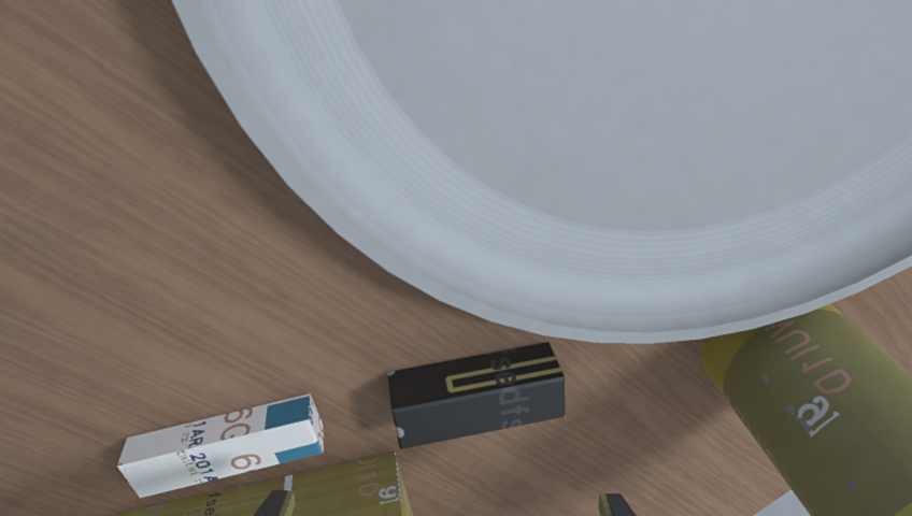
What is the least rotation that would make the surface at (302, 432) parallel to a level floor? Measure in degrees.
0 degrees
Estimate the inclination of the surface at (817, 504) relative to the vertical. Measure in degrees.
0 degrees
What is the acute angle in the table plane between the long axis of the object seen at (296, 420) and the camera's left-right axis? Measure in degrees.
10 degrees
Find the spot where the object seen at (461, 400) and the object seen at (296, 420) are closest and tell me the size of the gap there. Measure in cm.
2 cm
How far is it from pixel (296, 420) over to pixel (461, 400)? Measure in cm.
5 cm
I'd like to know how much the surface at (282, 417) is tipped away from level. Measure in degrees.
90 degrees
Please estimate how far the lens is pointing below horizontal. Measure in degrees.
57 degrees
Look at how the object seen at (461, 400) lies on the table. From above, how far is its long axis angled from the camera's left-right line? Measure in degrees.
6 degrees
